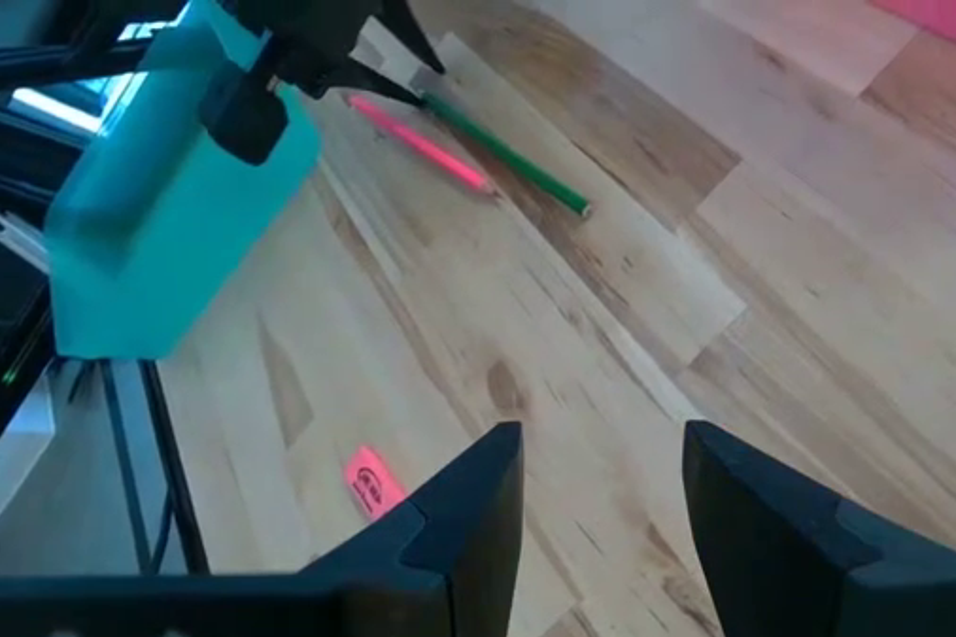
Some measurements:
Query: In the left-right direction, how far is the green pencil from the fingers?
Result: left: 75 millimeters
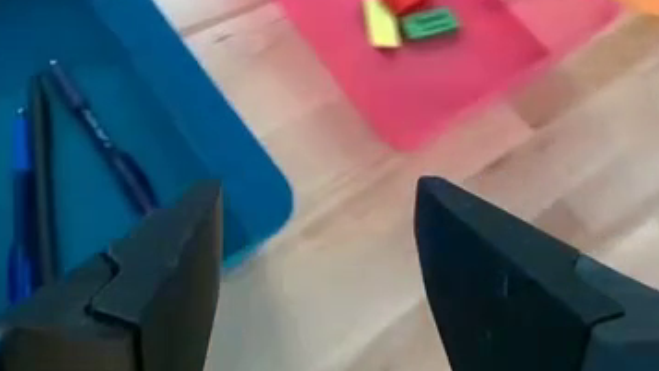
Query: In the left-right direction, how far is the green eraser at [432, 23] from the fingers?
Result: right: 106 millimeters
